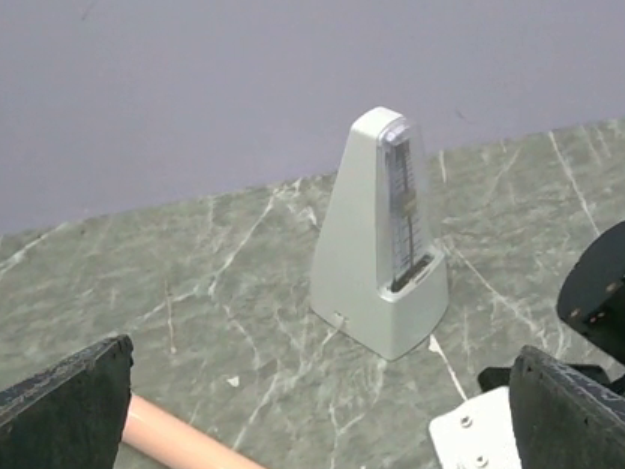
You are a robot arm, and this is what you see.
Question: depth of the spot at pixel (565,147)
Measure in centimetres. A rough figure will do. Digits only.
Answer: 79

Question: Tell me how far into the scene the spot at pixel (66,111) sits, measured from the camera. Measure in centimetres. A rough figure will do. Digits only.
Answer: 67

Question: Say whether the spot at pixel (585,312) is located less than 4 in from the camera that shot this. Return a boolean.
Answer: False

